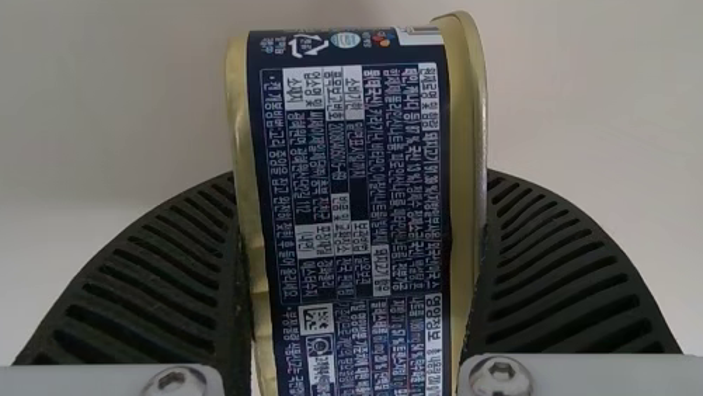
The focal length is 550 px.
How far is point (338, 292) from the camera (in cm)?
10.4
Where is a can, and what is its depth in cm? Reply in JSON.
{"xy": [358, 122], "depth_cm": 9.8}
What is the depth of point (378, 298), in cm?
10.5
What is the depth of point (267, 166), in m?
0.097
